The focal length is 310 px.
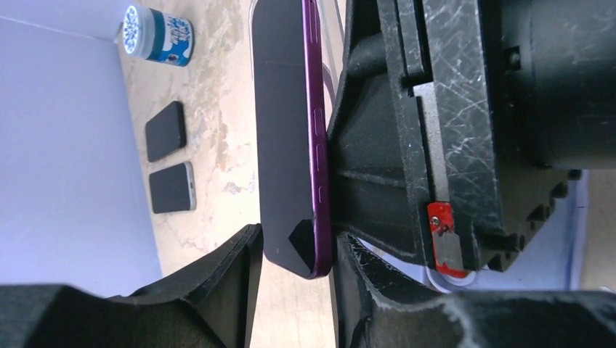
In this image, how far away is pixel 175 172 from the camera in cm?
46.6

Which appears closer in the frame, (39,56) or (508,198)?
(508,198)

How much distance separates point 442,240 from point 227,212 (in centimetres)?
34.3

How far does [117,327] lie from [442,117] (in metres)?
0.066

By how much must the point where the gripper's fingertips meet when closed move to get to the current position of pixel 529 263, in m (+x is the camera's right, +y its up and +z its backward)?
(0.126, -0.022, -0.020)

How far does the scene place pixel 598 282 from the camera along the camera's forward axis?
152 millimetres

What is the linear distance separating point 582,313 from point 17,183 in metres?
0.678

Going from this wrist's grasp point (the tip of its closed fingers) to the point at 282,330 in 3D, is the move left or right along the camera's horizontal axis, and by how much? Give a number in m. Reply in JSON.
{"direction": "left", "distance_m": 0.024}

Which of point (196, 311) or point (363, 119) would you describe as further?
point (363, 119)

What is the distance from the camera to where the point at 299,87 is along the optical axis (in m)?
0.126

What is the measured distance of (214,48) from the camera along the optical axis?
0.385 meters

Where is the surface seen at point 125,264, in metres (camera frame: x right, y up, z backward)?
(-0.331, -0.154, -0.546)

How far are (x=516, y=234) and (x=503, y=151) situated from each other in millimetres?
20

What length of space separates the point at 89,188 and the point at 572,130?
2.193 feet

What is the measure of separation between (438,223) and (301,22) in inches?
3.78

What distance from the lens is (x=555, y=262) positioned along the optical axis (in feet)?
0.528

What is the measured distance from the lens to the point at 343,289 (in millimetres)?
93

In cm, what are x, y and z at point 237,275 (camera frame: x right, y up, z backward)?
(-2.3, -3.0, -9.5)

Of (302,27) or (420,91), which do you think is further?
(302,27)

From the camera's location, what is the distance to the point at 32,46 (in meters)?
0.583

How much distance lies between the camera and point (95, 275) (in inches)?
20.20

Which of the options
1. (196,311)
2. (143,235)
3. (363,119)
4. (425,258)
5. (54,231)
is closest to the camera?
(196,311)

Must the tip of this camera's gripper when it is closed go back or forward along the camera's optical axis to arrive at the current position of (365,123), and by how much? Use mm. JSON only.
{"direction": "back", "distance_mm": 39}

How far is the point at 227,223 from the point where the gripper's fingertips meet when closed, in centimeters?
26.2

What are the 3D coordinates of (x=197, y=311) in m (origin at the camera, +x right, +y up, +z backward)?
(-0.023, -0.026, -0.061)

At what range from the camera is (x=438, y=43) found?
61 millimetres

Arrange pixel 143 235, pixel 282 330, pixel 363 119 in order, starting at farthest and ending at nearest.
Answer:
1. pixel 143 235
2. pixel 282 330
3. pixel 363 119
